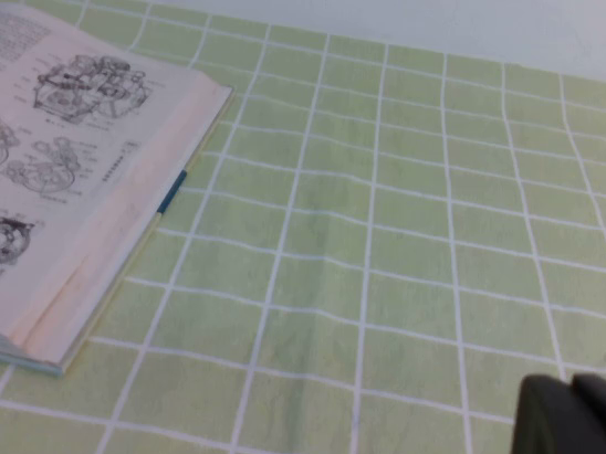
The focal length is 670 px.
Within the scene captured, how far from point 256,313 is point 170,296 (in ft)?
0.139

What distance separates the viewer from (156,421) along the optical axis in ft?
0.893

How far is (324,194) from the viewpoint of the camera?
0.412 metres

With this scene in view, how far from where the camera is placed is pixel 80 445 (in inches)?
10.19

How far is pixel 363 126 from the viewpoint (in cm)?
48.6

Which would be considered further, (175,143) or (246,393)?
(175,143)

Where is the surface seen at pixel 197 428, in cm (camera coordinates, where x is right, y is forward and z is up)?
(-4.3, 27.3, -8.2)

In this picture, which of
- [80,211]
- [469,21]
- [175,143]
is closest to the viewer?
[80,211]

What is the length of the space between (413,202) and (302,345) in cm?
14.5

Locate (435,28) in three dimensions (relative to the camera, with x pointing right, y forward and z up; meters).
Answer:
(0.113, 0.584, 0.170)

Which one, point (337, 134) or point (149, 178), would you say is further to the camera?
point (337, 134)

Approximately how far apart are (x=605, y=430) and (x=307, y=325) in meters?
0.237

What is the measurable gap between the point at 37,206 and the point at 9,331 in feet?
0.282

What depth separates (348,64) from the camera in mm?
556

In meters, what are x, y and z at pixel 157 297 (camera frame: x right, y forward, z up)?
(-0.071, 0.325, -0.034)

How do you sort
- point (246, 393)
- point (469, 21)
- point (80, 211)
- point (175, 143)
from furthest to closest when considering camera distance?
point (469, 21) → point (175, 143) → point (80, 211) → point (246, 393)

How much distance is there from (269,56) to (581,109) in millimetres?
257

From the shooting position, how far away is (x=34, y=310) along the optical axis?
0.294 metres

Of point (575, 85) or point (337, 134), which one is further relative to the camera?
point (575, 85)

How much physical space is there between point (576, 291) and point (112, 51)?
1.144ft

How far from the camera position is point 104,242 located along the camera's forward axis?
0.341 meters

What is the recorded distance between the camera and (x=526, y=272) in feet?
1.268

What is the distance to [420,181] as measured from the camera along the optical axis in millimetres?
442
